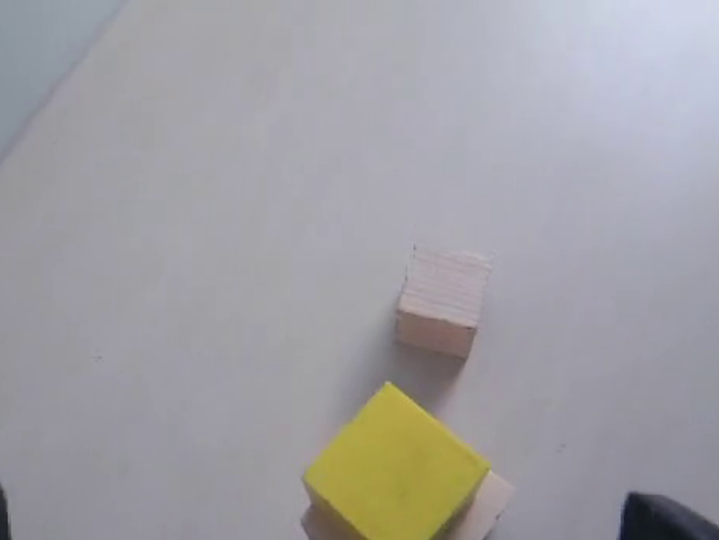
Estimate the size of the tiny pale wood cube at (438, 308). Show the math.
True span ≈ 6.2 cm
Edges: (429, 348), (453, 253)
Span in the image = √((453 − 429)² + (348 − 253)²) = 98 px
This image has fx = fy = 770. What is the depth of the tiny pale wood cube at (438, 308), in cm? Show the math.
Distance = focal length × true span / span in the image = 770 × 6.2 / 98 = 48.7 cm
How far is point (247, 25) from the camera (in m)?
0.625
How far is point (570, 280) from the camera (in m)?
0.518
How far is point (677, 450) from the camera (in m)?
0.470
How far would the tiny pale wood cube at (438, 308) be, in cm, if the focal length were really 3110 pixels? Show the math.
Distance = focal length × true span / span in the image = 3110 × 6.2 / 98 = 196.8 cm
